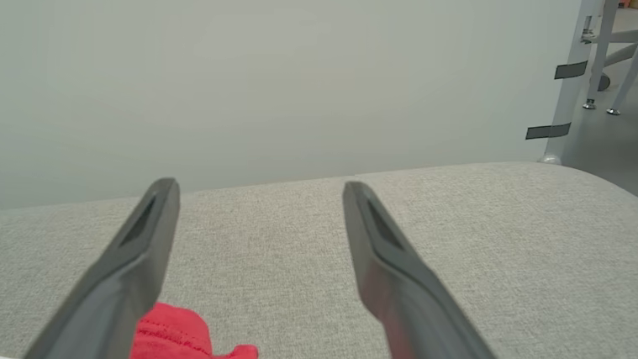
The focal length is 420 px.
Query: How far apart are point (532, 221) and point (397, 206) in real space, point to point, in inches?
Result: around 4.0 in
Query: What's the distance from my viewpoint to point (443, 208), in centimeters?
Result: around 36.9 cm
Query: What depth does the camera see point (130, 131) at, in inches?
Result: around 22.6 in
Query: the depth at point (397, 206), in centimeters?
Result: around 37.2 cm
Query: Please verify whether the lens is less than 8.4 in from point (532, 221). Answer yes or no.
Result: no
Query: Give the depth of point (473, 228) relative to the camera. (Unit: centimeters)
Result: around 34.2 cm
